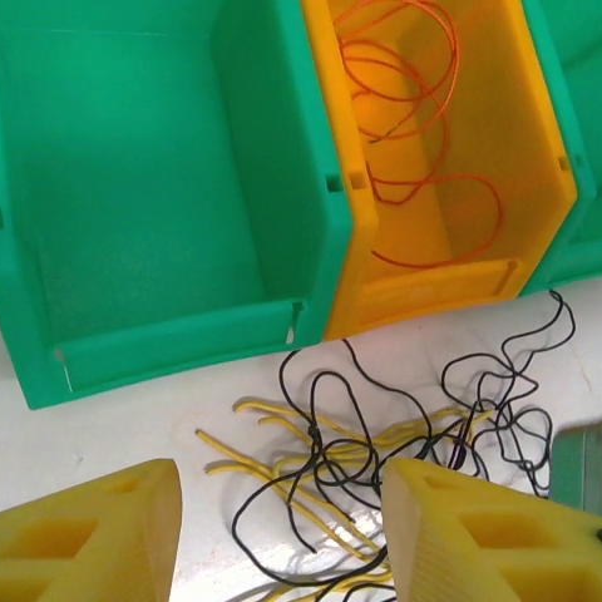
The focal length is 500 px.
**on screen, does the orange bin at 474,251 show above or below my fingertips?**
above

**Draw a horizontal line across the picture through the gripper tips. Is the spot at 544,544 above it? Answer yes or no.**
no

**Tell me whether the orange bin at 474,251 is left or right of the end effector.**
right

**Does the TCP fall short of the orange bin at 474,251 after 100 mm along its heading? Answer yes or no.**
yes

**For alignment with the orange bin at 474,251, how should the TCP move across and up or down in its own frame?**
right 11 cm, down 2 cm

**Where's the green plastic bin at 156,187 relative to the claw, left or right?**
left

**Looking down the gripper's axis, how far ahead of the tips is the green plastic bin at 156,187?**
about 16 cm

